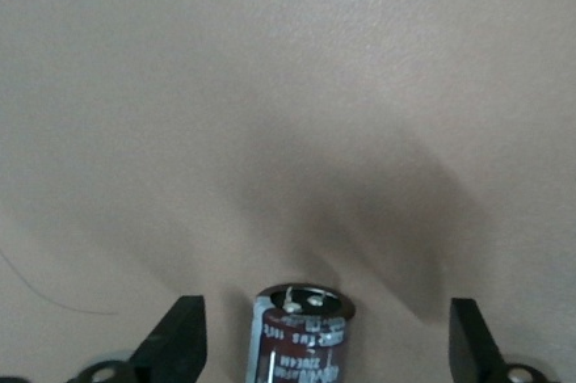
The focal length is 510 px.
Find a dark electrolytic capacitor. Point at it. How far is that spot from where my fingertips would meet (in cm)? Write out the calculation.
Where the fingertips would meet: at (326, 332), depth: about 16.4 cm
Dark electrolytic capacitor: at (302, 371), depth: about 14.3 cm
Forward = object depth - fingertip depth = 14.3 - 16.4 = -2.1 cm
Right of the fingertips: about -0.5 cm
Down from the fingertips: about 0.3 cm
Total distance = sqrt(forward^2 + right^2 + down^2) = sqrt((-2.1)^2 + (-0.5)^2 + 0.3^2) = 2.2 cm
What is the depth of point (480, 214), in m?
0.16
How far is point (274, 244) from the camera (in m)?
0.17
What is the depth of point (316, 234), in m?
0.17
